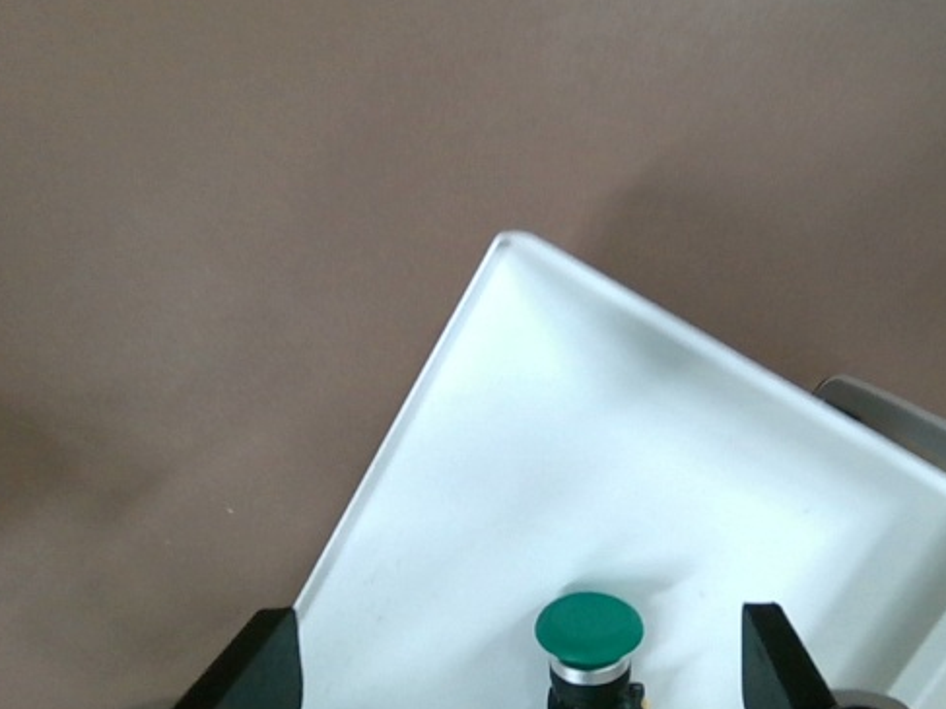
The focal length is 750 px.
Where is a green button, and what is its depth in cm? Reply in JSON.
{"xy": [589, 628], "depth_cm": 27.2}
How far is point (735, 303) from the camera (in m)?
0.35
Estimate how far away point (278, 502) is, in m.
0.36
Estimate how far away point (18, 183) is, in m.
0.33
